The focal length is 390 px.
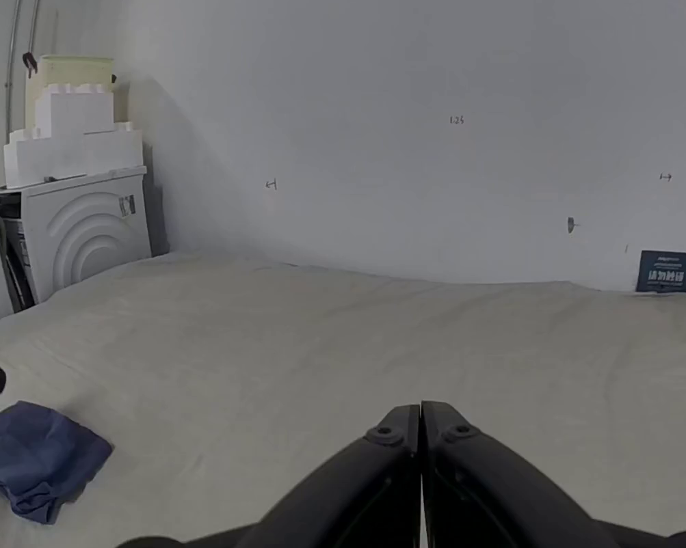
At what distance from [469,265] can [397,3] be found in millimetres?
825

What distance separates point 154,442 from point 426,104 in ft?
3.37

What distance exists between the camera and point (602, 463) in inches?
15.00

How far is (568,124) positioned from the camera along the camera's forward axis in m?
0.86

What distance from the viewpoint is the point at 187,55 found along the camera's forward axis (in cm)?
136.3

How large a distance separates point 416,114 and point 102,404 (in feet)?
3.40

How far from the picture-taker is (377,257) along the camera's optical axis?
123.1cm

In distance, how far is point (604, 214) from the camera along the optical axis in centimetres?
88.5

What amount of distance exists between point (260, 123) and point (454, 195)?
721 mm

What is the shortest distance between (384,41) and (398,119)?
248 millimetres

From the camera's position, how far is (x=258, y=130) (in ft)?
4.27

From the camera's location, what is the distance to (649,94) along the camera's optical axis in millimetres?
726

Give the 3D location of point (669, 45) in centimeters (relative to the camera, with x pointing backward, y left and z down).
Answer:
(-65.0, -84.4, -61.3)

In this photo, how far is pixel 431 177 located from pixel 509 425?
0.77 m

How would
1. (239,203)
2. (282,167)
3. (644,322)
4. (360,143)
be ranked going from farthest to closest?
(239,203) > (282,167) > (360,143) > (644,322)

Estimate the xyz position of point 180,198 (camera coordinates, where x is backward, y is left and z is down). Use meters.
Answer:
(-1.575, 0.703, -0.304)

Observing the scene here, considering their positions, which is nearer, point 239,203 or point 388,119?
point 388,119

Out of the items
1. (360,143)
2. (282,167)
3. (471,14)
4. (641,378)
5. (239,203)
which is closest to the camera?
(641,378)

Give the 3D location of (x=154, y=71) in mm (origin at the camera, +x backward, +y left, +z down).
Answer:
(-1475, 884, -857)

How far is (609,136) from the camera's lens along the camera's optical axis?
0.82 metres

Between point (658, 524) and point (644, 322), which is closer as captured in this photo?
point (658, 524)

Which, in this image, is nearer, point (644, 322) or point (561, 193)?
point (644, 322)

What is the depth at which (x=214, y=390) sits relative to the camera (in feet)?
2.06
